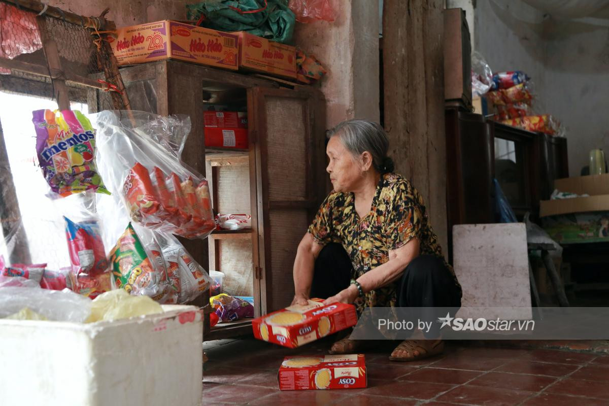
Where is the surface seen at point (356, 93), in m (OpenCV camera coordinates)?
(0.30, -0.63, 3.68)

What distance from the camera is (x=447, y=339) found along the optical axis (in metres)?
3.28

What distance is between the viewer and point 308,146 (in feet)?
11.6

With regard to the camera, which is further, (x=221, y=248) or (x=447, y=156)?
(x=447, y=156)

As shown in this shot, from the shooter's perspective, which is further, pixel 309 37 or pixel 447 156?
pixel 447 156

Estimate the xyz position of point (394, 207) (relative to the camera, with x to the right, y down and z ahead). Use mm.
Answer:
(403, 22, 2838)

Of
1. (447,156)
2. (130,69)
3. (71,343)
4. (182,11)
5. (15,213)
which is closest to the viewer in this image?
(71,343)

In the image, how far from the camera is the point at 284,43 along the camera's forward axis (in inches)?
141

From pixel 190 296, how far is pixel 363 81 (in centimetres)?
184

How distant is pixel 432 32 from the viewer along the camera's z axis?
4590mm

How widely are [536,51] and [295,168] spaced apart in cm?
544

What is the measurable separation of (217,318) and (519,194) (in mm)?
3295

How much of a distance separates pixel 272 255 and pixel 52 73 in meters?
1.42

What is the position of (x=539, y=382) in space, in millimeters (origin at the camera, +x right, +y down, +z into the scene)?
(850, 650, 2293)

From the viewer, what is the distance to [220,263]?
12.8 ft

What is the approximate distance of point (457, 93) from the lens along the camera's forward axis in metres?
4.61

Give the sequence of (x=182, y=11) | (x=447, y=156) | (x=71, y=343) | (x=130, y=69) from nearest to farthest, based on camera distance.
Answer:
(x=71, y=343)
(x=130, y=69)
(x=182, y=11)
(x=447, y=156)

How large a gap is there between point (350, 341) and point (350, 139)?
945 millimetres

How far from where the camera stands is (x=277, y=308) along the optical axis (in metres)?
3.31

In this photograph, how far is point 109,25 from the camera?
273cm

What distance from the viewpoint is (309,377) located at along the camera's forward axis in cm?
229

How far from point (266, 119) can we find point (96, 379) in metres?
2.24
